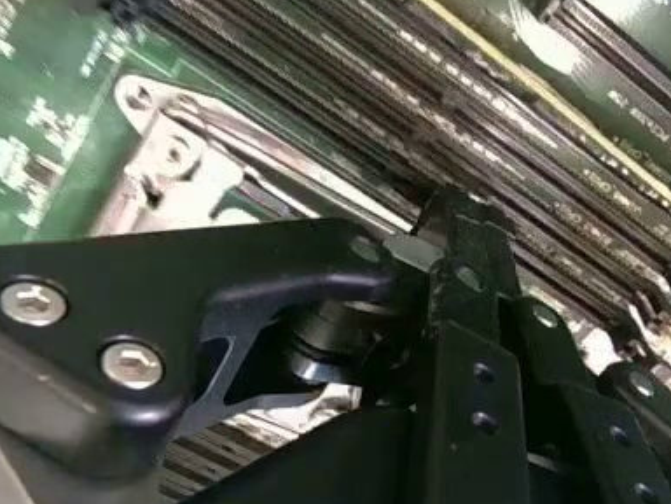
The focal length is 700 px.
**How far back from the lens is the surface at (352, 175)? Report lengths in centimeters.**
About 16 cm

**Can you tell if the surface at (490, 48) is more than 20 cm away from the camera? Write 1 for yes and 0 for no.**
0

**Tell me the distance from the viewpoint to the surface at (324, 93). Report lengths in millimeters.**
About 150 mm

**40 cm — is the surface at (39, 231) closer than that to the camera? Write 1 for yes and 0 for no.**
1

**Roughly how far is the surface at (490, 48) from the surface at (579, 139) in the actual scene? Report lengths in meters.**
About 0.03 m

